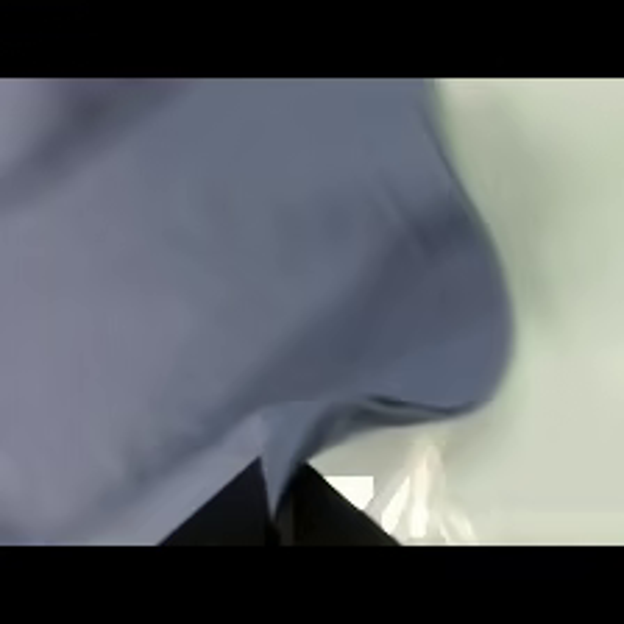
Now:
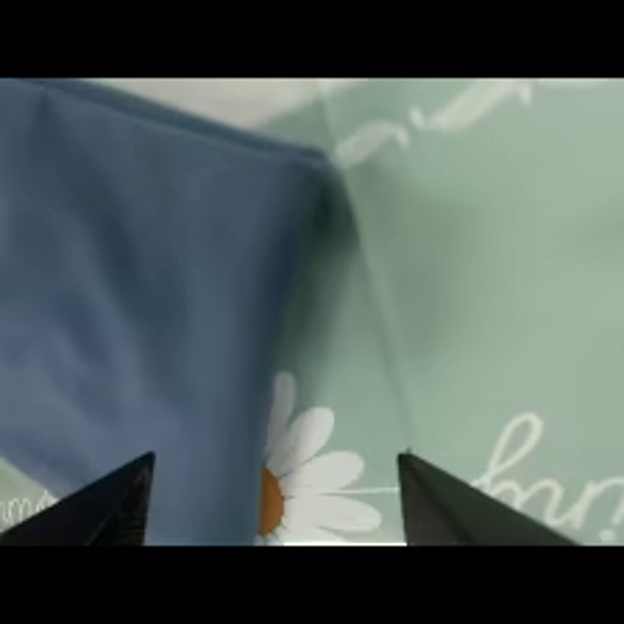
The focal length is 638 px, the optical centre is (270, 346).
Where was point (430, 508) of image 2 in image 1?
on the gripper
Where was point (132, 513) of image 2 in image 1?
on the gripper
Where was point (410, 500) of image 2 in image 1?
on the gripper
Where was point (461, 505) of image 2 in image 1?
on the gripper
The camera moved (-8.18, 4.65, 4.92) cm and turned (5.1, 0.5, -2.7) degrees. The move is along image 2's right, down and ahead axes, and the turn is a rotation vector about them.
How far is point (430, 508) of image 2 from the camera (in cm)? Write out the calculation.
Same point in image 1: it moves with the camera, so can't triangulate
Estimated depth ≈ 16.7 cm
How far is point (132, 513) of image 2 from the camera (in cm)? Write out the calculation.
Same point in image 1: it moves with the camera, so can't triangulate
Estimated depth ≈ 17.2 cm
